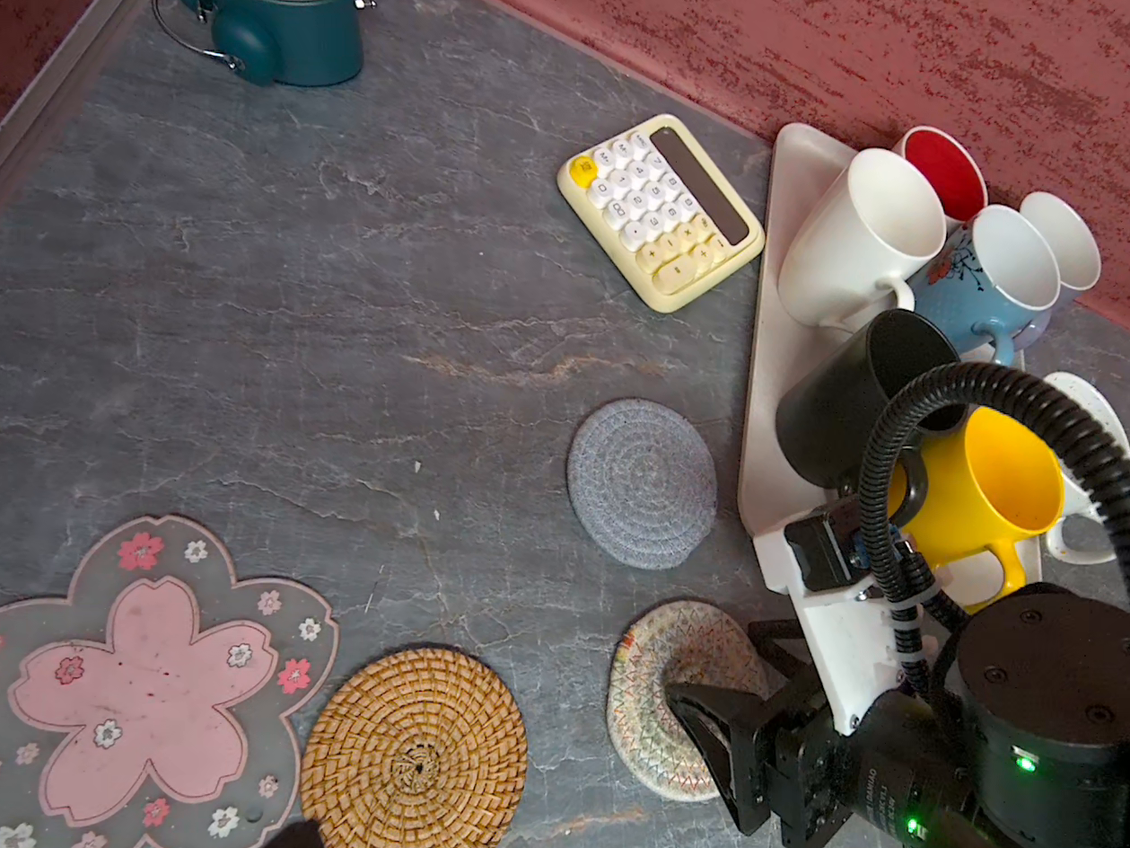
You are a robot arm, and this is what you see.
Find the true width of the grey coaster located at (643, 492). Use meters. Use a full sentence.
The grey coaster located at (643, 492) has a width of 0.105 meters.
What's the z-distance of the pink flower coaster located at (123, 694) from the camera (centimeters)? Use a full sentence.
The pink flower coaster located at (123, 694) is at a depth of 27.7 centimeters.
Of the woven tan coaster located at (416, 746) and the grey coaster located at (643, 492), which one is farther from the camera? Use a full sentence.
Between the grey coaster located at (643, 492) and the woven tan coaster located at (416, 746), the more distant from the lens is the grey coaster.
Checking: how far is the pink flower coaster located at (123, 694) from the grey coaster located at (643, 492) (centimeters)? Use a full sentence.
The actual distance between the pink flower coaster located at (123, 694) and the grey coaster located at (643, 492) is close to 28.2 centimeters.
